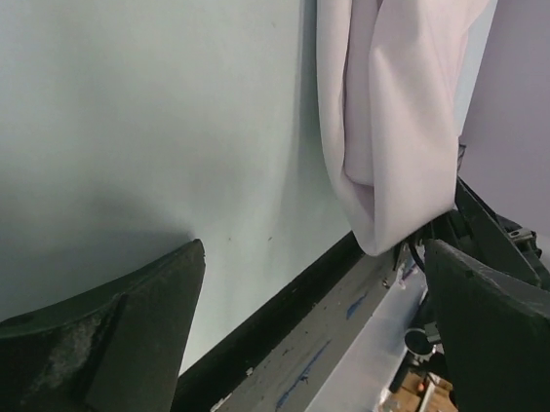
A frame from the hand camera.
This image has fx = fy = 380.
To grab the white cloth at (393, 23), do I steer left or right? right
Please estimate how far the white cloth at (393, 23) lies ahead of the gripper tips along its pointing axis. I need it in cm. around 8.8 cm
